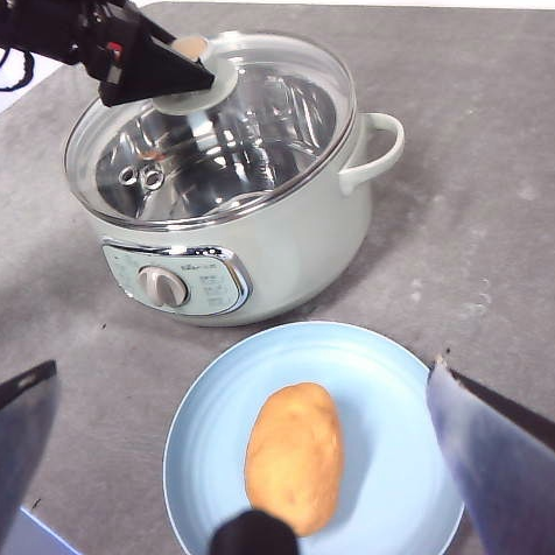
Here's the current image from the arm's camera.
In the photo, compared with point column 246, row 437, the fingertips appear higher.
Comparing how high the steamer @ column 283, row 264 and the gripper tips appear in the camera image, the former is higher.
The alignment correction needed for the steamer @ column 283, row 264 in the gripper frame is 2.9 cm to the right and 6.2 cm down.
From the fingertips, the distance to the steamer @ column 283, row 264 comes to 26.0 cm.
